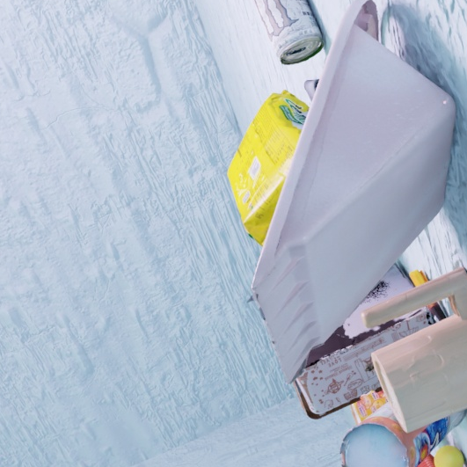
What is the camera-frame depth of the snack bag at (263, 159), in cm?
104.9
